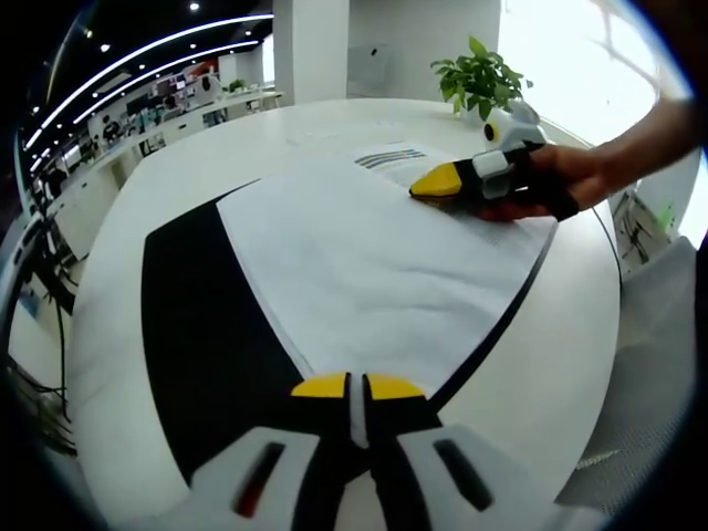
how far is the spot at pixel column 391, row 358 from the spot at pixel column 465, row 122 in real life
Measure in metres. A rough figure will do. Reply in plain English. The distance of the spot at pixel column 465, row 122 from the spot at pixel column 391, row 358 is about 0.93 metres.
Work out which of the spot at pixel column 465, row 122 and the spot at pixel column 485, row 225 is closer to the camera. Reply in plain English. Of the spot at pixel column 465, row 122 and the spot at pixel column 485, row 225, nearest the camera position is the spot at pixel column 485, row 225.
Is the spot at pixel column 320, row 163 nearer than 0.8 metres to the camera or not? Yes
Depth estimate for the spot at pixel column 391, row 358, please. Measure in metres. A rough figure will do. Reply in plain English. From the lens, the spot at pixel column 391, row 358 is about 0.13 metres away.
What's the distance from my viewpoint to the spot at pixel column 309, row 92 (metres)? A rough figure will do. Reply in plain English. Relative to the camera, the spot at pixel column 309, row 92 sits at a depth of 2.14 metres.
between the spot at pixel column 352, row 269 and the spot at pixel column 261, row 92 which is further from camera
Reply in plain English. Of the spot at pixel column 352, row 269 and the spot at pixel column 261, row 92, the one farther from the camera is the spot at pixel column 261, row 92.
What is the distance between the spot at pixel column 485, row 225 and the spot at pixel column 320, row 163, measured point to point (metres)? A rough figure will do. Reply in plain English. The spot at pixel column 485, row 225 and the spot at pixel column 320, row 163 sit about 0.23 metres from each other.
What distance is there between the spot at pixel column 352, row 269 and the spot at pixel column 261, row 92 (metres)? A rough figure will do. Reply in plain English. A string stretched from the spot at pixel column 352, row 269 to the spot at pixel column 261, row 92 would measure 2.97 metres.
